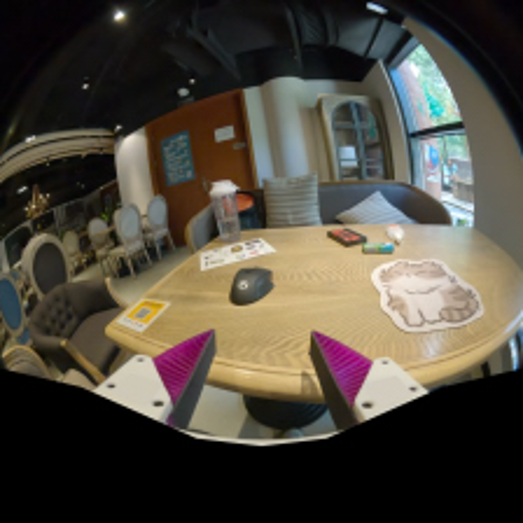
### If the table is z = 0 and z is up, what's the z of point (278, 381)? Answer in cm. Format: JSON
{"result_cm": 0.0}

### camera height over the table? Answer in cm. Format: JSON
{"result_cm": 21.1}

